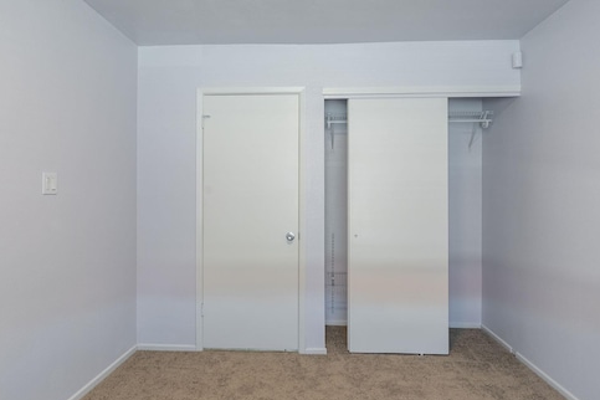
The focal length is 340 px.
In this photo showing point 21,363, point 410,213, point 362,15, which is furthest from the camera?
point 410,213

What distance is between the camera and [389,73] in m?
2.74

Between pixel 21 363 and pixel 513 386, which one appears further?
pixel 513 386

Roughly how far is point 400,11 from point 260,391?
2.64 meters

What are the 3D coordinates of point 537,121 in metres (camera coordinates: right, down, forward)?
(1.69, -0.57, 2.48)

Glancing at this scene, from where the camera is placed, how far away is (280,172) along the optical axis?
9.17 feet

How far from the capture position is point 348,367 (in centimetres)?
256

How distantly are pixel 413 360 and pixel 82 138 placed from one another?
2.81m

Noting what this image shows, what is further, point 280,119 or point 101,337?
point 280,119

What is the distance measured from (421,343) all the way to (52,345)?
2510mm

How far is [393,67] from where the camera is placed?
8.99 ft

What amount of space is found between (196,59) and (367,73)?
139cm

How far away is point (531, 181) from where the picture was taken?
2531 millimetres

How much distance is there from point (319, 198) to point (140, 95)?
170 cm

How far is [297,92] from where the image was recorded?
9.10 ft

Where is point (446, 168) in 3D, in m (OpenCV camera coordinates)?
(1.15, -0.25, 2.72)

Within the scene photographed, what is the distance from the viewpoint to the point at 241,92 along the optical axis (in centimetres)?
277

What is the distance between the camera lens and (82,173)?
7.04 ft

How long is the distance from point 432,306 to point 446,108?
61.7 inches

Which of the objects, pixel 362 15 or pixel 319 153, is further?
pixel 319 153

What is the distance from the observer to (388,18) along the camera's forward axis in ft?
7.69

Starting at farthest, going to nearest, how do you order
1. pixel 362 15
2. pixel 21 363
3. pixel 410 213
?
pixel 410 213
pixel 362 15
pixel 21 363

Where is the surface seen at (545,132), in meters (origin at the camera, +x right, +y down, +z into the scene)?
(1.68, -0.47, 2.38)
